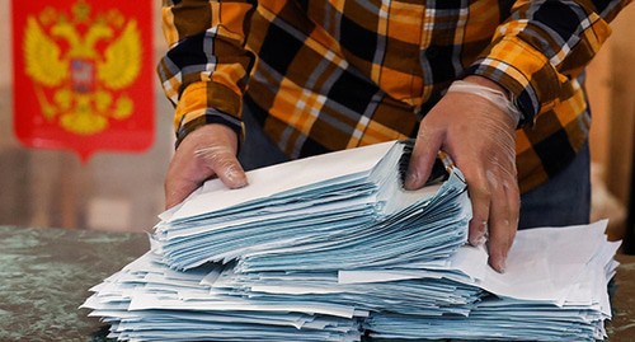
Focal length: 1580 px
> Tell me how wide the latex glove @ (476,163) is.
0.4 ft
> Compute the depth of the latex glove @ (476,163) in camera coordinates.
5.1 ft
